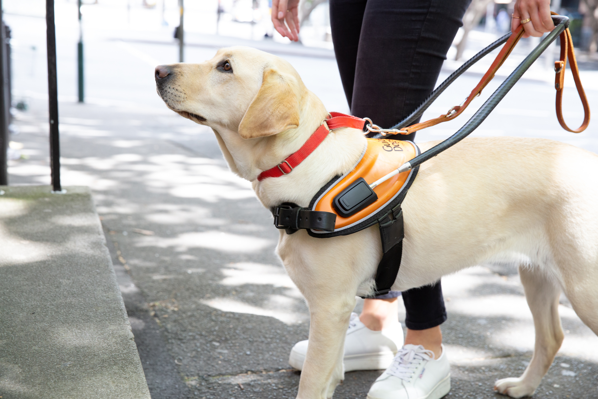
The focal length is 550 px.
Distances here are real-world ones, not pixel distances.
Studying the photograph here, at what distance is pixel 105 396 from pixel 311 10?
32065 mm

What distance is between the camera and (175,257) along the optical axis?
3.75 m

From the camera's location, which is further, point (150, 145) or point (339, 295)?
point (150, 145)

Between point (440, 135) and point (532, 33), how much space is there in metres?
6.84

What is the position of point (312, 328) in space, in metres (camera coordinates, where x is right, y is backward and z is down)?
(0.05, -1.96, 0.46)

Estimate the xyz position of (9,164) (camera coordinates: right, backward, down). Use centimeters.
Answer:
(-299, -564, -36)

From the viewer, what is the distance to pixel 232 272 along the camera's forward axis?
3.57m

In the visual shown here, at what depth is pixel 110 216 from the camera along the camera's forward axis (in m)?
4.46

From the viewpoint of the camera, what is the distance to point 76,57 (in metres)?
16.8

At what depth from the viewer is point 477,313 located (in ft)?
10.6

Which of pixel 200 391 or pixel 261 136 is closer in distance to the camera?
pixel 261 136

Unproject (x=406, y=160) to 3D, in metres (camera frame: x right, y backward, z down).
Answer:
(0.39, -1.99, -0.14)

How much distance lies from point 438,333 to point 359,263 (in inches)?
30.4

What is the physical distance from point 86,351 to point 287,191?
35.1 inches

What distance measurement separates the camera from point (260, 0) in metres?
50.8

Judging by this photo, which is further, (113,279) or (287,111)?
(113,279)

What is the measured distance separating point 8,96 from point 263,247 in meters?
4.48

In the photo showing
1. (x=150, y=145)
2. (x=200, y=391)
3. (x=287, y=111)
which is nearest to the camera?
(x=287, y=111)

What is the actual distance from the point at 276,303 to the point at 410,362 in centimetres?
100

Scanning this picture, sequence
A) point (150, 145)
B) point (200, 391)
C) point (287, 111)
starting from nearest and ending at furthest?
point (287, 111)
point (200, 391)
point (150, 145)

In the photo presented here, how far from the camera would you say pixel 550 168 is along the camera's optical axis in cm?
193

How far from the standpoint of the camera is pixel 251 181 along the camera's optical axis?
2061 millimetres

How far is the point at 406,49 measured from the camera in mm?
2154
